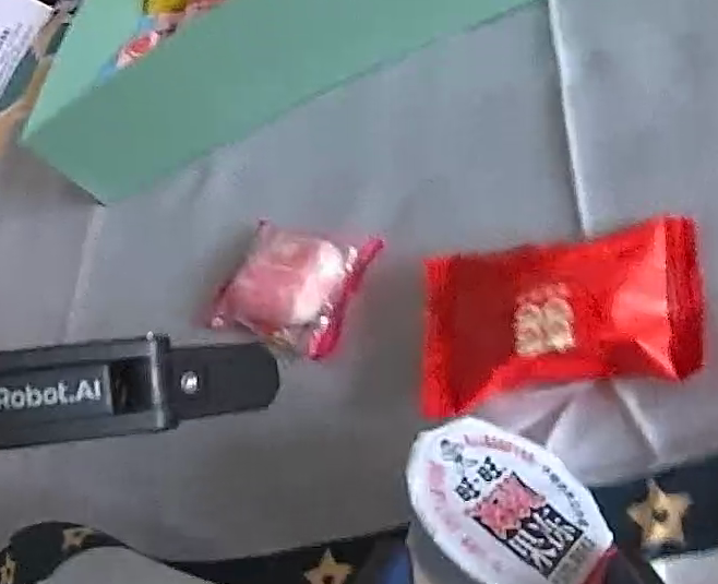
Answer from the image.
The pink candy at (297, 288) and the small white jelly cup at (504, 522): which of them is farther from the lens? the pink candy
Distance of the small white jelly cup at (504, 522) relative to the red packet at (566, 314)? Use centimetres. 6.7 centimeters
is the camera less than 30 centimeters away from the red packet at (566, 314)
Answer yes or no. yes
What is the distance between the pink candy at (297, 288) and the point at (292, 213), measured point to point? Use centimetres. 4.7 centimeters
Is the point at (54, 461) nearer than 20 centimeters to the camera or not? Answer yes or no. no
